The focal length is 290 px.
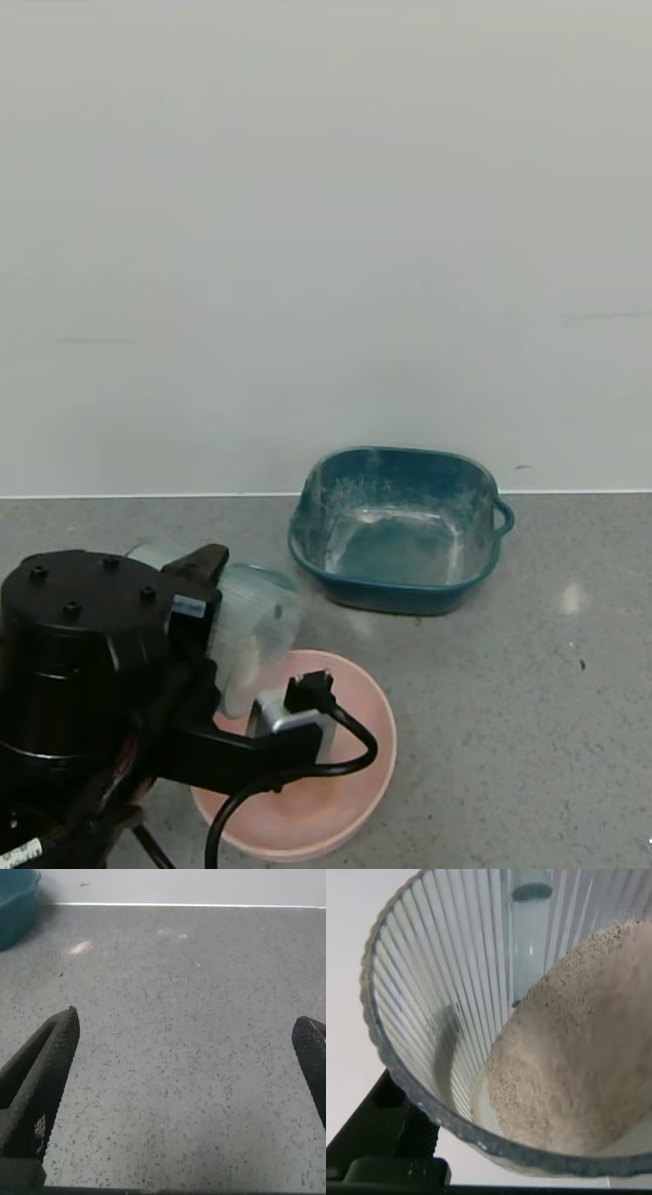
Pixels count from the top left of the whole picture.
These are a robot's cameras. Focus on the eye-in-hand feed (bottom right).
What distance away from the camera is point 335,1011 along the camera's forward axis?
367mm

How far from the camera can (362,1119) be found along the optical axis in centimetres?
7.7

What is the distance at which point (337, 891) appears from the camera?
345 millimetres

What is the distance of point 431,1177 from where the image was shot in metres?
0.062

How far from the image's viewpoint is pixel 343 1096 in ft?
1.241

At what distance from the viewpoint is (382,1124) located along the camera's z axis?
76 millimetres

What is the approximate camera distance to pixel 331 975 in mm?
360

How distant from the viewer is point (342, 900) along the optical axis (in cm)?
34.6
